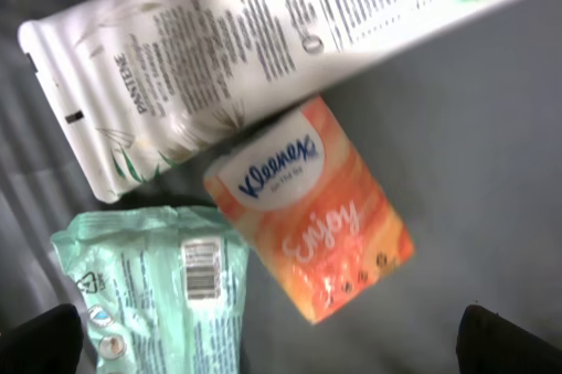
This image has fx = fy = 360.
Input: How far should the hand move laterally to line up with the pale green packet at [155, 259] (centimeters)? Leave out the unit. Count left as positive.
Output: +4.4
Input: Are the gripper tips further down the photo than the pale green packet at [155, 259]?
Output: yes
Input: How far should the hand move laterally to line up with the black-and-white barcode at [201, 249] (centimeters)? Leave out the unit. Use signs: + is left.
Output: +2.5
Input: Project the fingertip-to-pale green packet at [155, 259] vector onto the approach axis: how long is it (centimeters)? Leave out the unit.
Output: 4.9
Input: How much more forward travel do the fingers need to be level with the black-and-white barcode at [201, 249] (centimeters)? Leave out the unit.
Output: 5.2
